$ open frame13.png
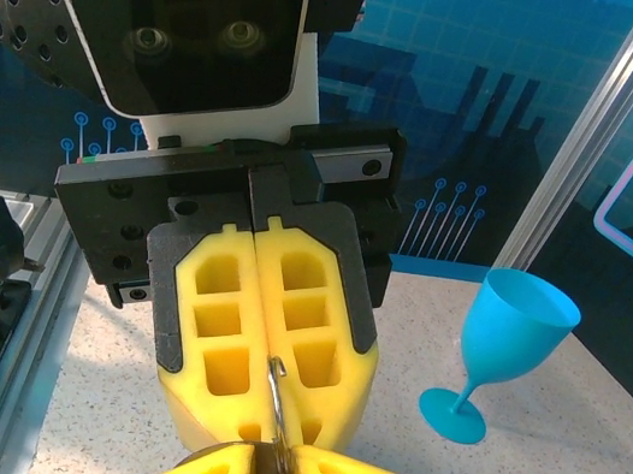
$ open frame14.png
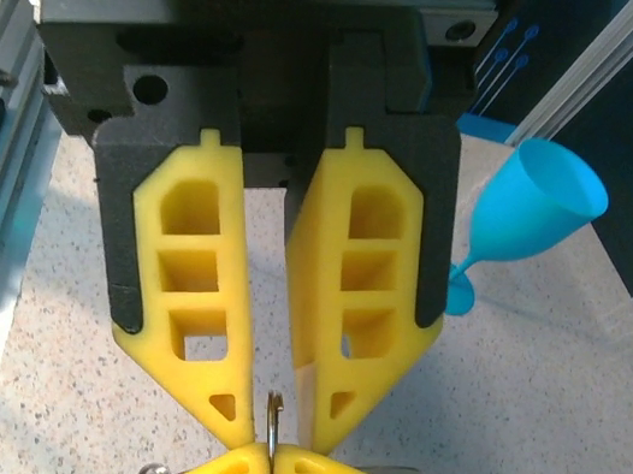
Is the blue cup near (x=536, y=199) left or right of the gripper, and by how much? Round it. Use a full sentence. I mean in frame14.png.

The lateral offset of the blue cup near (x=536, y=199) from the gripper fingertips is 8 inches right.

